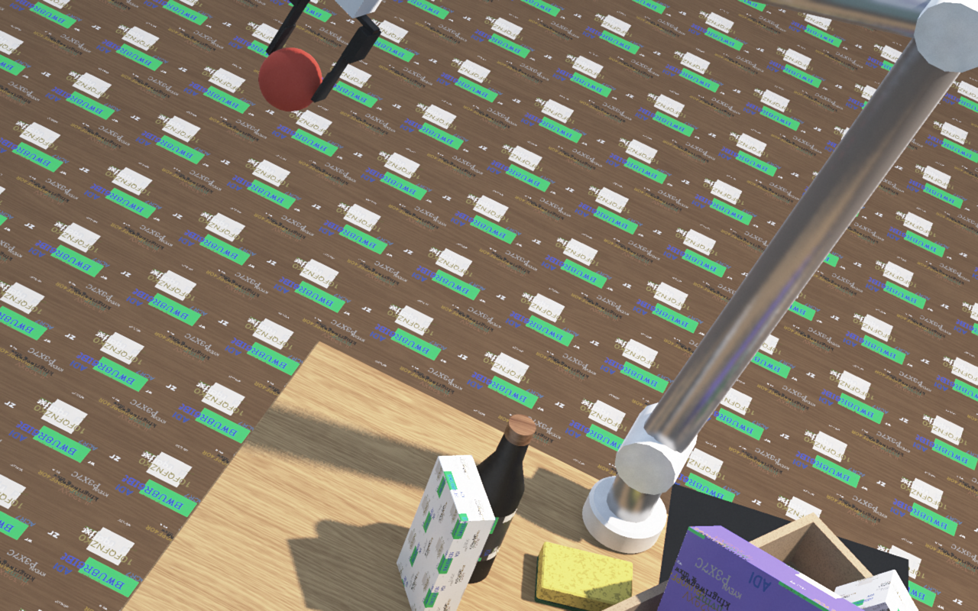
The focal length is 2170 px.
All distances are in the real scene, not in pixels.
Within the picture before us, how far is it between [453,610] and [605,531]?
0.240 meters

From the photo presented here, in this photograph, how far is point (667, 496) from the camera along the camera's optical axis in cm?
390.1

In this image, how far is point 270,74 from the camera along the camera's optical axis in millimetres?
2340

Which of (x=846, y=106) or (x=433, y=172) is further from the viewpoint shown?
(x=846, y=106)

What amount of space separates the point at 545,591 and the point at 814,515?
350 mm

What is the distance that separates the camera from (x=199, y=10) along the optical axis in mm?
4557

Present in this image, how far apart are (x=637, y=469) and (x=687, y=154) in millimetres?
2309

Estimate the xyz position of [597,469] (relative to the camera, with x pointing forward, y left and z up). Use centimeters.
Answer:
(390.1, -19.5, -29.5)

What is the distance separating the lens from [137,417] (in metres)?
3.684

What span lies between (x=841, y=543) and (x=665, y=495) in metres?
1.392

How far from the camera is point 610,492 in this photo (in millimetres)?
2509

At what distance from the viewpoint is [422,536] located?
2.330m

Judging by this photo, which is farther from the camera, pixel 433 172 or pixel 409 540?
pixel 433 172

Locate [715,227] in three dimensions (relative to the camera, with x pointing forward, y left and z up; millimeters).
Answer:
(4512, -472, 162)

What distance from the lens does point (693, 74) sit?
489.9 centimetres

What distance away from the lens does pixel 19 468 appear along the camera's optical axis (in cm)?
353.1

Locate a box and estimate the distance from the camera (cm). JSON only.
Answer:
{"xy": [445, 535], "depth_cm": 226.9}

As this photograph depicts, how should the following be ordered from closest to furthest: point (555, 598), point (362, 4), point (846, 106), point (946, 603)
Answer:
point (362, 4) < point (555, 598) < point (946, 603) < point (846, 106)
